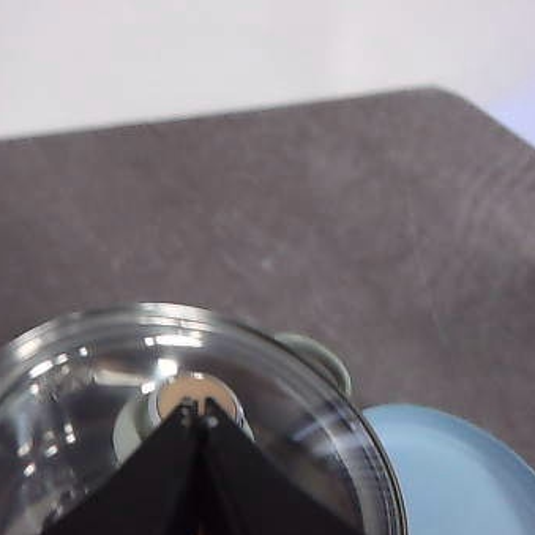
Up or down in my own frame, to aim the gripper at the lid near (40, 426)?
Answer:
down
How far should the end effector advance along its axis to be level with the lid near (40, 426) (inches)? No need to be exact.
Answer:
9
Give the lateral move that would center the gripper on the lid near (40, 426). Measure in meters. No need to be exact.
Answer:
left 0.09
